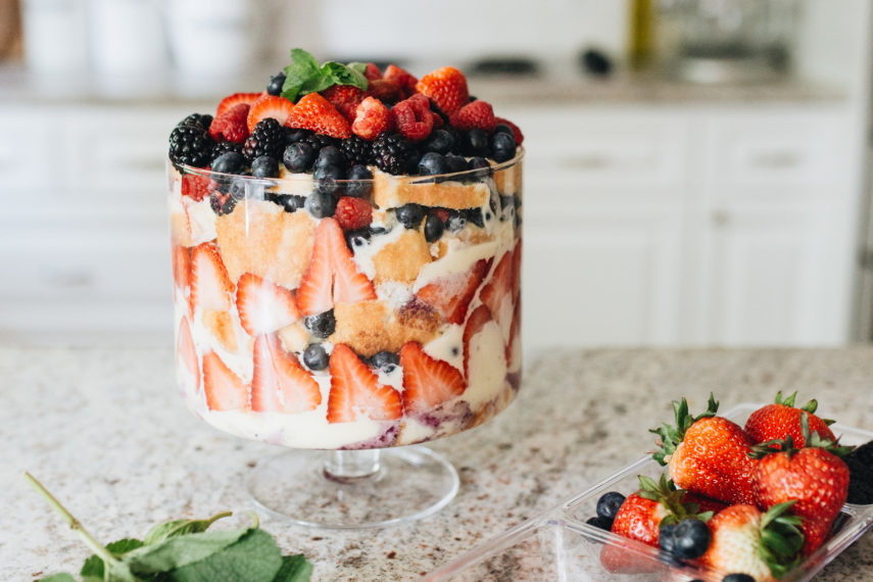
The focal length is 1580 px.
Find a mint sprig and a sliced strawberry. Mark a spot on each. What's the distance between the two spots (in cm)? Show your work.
Mint sprig: at (319, 75), depth ≈ 84.5 cm
Sliced strawberry: at (332, 274), depth ≈ 78.5 cm
Gap in the image plane ≈ 10.8 cm
Depth gap = 84.5 - 78.5 = 6.0 cm
Distance = sqrt(gap in the image plane^2 + depth gap^2) = sqrt(10.8^2 + 6.0^2) = 12.4 cm
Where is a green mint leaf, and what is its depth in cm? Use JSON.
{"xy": [181, 550], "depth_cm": 70.4}
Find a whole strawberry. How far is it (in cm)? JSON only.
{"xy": [804, 484], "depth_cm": 74.3}
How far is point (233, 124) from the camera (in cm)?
83.5
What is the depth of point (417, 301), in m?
0.801
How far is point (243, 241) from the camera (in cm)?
79.9
